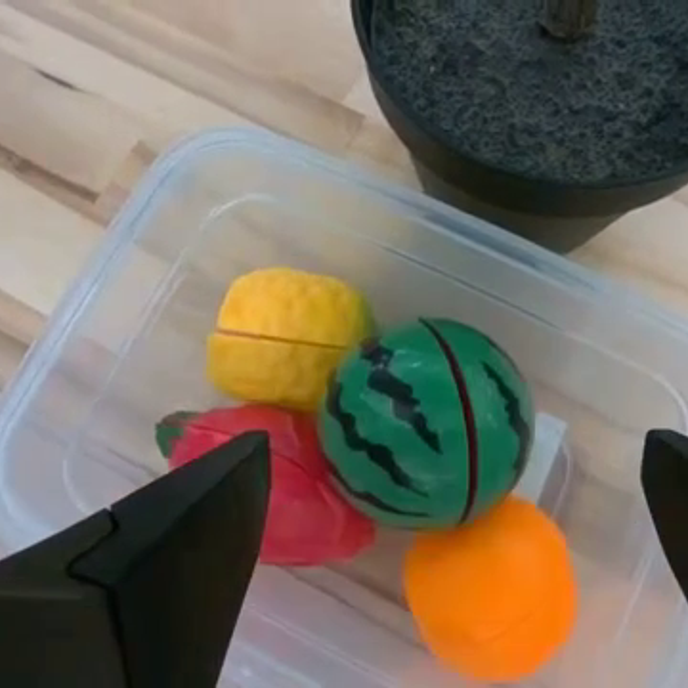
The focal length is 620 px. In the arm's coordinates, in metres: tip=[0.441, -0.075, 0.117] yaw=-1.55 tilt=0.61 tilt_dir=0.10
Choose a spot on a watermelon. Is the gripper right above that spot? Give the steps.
Watermelon: pixel (427, 421)
Going straight down, the gripper lands at: (460, 470)
Offset right in the image: about -0.009 m
Offset up in the image: about 0.012 m
Image right, in the arm's axes = (cos(yaw), sin(yaw)) = (cos(-1.55), sin(-1.55)) = (0.021, -1.000)
Image up, in the arm's axes = (-sin(yaw), cos(yaw)) = (1.000, 0.021)
Move = offset right * image right + offset up * image up = -0.009 * (0.021, -1.000) + 0.012 * (1.000, 0.021) = (0.012, 0.009) m
New position = tip + move = (0.441, -0.075) + (0.012, 0.009) = (0.453, -0.066) m
Distance to move = sqrt(0.012^2 + 0.009^2) = 0.015 m
Lined up (within 0.02 m)? 0.015 < 0.02, so yes
